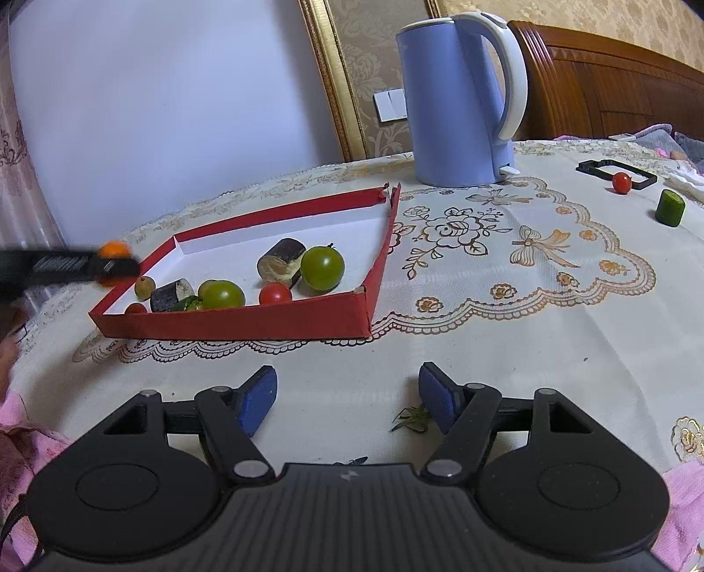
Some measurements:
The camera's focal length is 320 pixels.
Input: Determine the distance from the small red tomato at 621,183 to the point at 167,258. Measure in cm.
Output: Around 59.0 centimeters
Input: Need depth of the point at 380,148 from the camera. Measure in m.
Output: Around 0.875 meters
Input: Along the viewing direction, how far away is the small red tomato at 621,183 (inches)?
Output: Around 10.7 inches
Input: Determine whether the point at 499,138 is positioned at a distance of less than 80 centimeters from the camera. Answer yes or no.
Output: Yes
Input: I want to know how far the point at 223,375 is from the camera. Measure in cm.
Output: Around 20.3 centimeters
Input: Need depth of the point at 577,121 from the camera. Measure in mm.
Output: Around 752 millimeters
